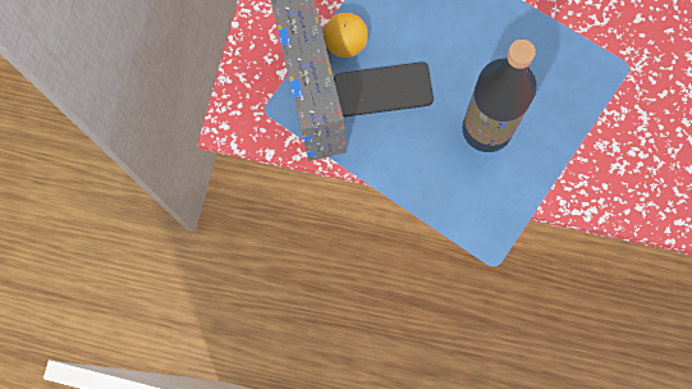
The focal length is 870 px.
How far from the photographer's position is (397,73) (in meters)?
1.330

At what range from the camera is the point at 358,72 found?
133.2cm

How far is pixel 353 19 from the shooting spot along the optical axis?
1.297m

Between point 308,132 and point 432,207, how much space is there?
0.238m

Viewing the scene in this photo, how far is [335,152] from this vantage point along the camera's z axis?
51.10 inches

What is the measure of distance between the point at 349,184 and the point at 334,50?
935mm

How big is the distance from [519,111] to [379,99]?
0.260m

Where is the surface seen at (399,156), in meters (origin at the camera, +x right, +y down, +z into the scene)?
(0.081, -0.057, 1.309)

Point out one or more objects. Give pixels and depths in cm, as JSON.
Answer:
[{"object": "bottle", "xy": [500, 99], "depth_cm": 110.8}, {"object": "box", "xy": [310, 76], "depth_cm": 116.6}]

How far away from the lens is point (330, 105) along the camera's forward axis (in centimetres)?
115.6

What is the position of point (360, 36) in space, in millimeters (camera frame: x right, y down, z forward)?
(21, -237, 1296)

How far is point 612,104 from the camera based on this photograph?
1320 millimetres

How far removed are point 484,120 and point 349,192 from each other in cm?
105.3

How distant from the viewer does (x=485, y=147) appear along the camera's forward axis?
1.285 meters

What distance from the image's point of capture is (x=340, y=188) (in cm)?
222.0
